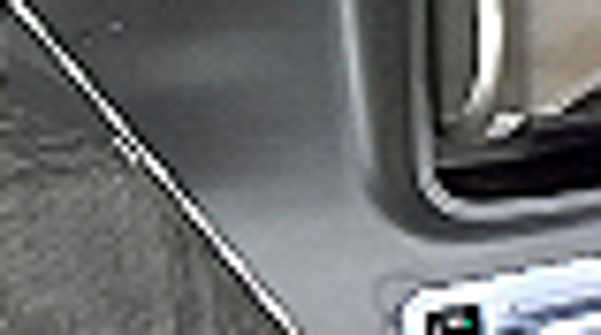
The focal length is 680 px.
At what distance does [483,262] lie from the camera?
430 millimetres

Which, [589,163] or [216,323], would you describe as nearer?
[589,163]

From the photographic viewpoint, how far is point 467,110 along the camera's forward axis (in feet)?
1.17

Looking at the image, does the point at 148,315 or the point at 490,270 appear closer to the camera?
the point at 490,270

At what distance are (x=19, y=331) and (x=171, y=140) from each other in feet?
1.42

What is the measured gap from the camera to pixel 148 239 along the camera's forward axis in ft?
2.33

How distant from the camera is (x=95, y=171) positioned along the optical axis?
2.218 feet

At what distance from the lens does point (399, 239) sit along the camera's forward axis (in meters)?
0.41

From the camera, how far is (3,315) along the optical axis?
27.02 inches

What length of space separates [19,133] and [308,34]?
0.38 m

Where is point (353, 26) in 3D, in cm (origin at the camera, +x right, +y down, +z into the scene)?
(3.1, -8.1, 39.1)

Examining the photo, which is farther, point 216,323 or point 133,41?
point 216,323

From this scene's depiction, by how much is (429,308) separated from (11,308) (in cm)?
46.0

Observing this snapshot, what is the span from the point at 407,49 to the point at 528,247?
0.16m

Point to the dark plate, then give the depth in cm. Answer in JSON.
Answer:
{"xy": [216, 49], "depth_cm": 37.4}

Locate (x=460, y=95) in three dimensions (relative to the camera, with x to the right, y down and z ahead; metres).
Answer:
(0.084, -0.038, 0.361)

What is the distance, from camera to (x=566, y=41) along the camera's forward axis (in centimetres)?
30.9

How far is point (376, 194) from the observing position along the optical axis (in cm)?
40.2
